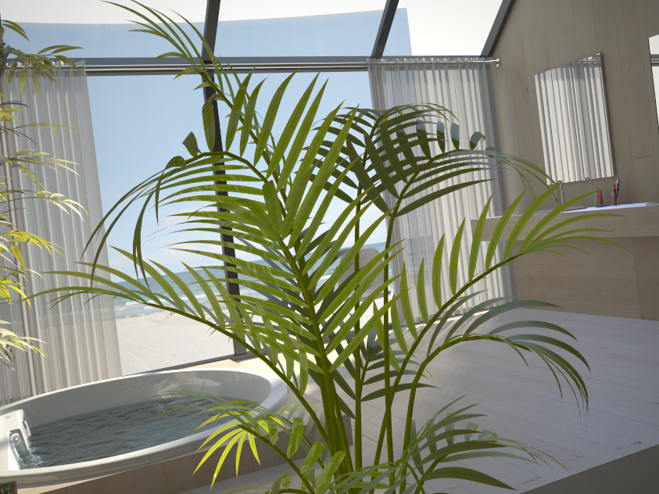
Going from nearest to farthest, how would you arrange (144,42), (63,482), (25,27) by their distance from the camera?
(63,482) → (25,27) → (144,42)

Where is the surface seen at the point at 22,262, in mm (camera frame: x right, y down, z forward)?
(-1027, 51, 2315)

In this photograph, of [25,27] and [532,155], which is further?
[25,27]

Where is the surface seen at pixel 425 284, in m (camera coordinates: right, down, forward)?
(0.76, 0.30, 5.49)

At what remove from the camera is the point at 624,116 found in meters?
4.73

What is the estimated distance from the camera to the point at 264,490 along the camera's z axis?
2.47 m

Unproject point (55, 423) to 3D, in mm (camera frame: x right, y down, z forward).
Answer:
(-1445, 927, 3678)

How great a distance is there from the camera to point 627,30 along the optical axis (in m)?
4.61

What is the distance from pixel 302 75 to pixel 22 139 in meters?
11.9

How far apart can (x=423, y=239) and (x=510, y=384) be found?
214cm

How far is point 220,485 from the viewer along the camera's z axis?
256cm

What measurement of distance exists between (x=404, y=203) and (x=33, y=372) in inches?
113

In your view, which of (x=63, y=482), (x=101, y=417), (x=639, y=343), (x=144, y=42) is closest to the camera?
(x=63, y=482)

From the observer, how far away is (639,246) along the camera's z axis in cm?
460

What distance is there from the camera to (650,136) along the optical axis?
4.57 meters

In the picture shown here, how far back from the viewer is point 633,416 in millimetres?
2779

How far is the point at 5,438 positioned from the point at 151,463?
97cm

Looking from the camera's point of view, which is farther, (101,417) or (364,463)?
(101,417)

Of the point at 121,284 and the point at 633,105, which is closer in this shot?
the point at 633,105

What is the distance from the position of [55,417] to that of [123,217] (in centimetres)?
1128

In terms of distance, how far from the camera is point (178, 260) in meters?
15.0

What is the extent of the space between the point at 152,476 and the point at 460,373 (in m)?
1.88

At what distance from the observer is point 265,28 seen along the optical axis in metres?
15.4
